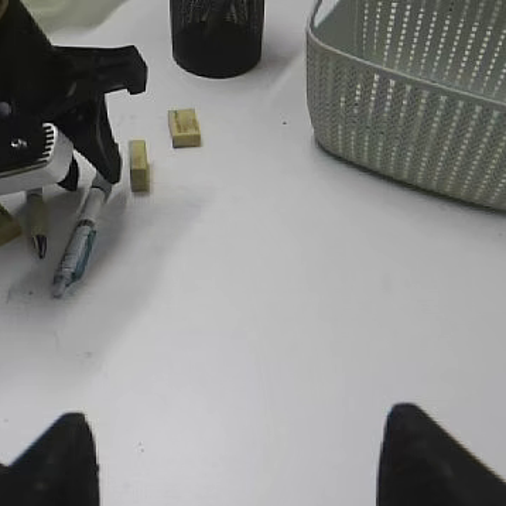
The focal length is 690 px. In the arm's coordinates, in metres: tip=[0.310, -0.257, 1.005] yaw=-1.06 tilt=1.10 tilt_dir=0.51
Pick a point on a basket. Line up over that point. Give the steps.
Basket: pixel (467, 99)
Where the gripper would land: below the image
Offset right in the image ~ 0.141 m
Offset up in the image ~ 0.305 m
Image right, in the arm's axes = (cos(yaw), sin(yaw)) = (cos(-1.06), sin(-1.06)) = (0.489, -0.872)
Image up, in the arm's axes = (-sin(yaw), cos(yaw)) = (0.872, 0.489)
Move = offset right * image right + offset up * image up = 0.141 * (0.489, -0.872) + 0.305 * (0.872, 0.489) = (0.335, 0.026) m
Target = tip + move = (0.310, -0.257) + (0.335, 0.026) = (0.645, -0.231) m
Length of the move = sqrt(0.335**2 + 0.026**2) = 0.336 m
Lined up already (within 0.02 m)? 0.336 >= 0.02, so no
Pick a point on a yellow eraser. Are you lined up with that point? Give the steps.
Yellow eraser: pixel (184, 123)
Where the gripper would land: below the image
Offset right in the image ~ -0.037 m
Offset up in the image ~ 0.383 m
Image right, in the arm's axes = (cos(yaw), sin(yaw)) = (cos(-1.06), sin(-1.06)) = (0.489, -0.872)
Image up, in the arm's axes = (-sin(yaw), cos(yaw)) = (0.872, 0.489)
Move = offset right * image right + offset up * image up = -0.037 * (0.489, -0.872) + 0.383 * (0.872, 0.489) = (0.316, 0.220) m
Target = tip + move = (0.310, -0.257) + (0.316, 0.220) = (0.626, -0.037) m
Length of the move = sqrt(0.316**2 + 0.220**2) = 0.385 m
Lined up (within 0.02 m)? 0.385 >= 0.02, so no
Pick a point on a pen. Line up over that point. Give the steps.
Pen: pixel (81, 246)
Where the gripper would land: below the image
Offset right in the image ~ -0.099 m
Offset up in the image ~ 0.259 m
Image right, in the arm's axes = (cos(yaw), sin(yaw)) = (cos(-1.06), sin(-1.06)) = (0.489, -0.872)
Image up, in the arm's axes = (-sin(yaw), cos(yaw)) = (0.872, 0.489)
Move = offset right * image right + offset up * image up = -0.099 * (0.489, -0.872) + 0.259 * (0.872, 0.489) = (0.177, 0.213) m
Target = tip + move = (0.310, -0.257) + (0.177, 0.213) = (0.487, -0.044) m
Length of the move = sqrt(0.177**2 + 0.213**2) = 0.277 m
Lined up already (within 0.02 m)? 0.277 >= 0.02, so no
